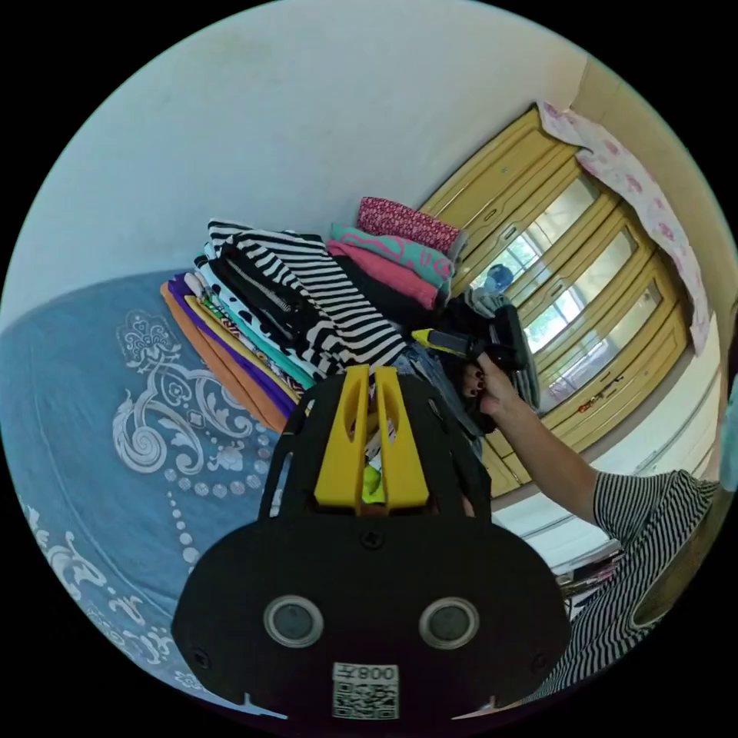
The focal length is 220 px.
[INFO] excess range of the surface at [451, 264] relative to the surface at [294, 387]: 40.9 centimetres
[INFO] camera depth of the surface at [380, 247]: 80.9 centimetres
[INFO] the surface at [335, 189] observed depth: 70.3 centimetres
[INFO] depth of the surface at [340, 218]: 88.8 centimetres
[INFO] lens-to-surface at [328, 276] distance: 58.1 centimetres
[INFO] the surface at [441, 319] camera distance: 88.5 centimetres
